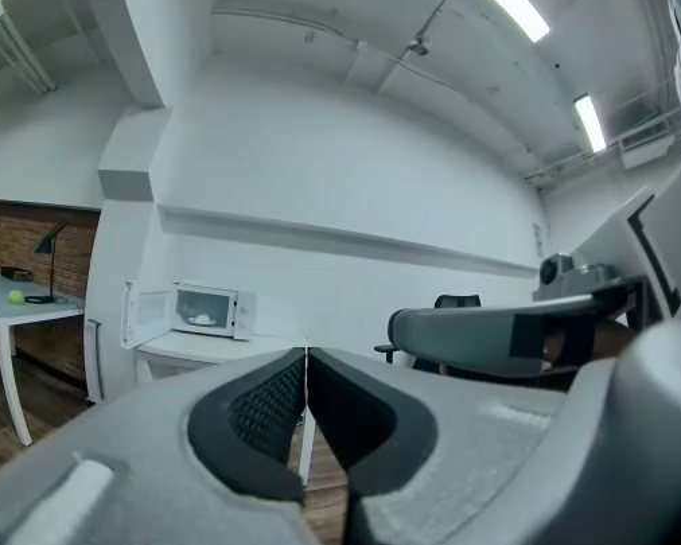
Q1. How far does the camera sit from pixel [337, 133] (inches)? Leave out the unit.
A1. 57

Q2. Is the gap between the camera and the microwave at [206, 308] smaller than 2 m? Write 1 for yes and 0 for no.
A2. 1

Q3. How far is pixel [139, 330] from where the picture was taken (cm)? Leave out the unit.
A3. 54

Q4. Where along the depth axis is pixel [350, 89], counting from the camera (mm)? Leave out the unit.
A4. 1555

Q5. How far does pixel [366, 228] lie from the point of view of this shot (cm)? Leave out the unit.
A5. 147

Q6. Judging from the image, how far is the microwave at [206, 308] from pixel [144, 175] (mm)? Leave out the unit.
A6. 876

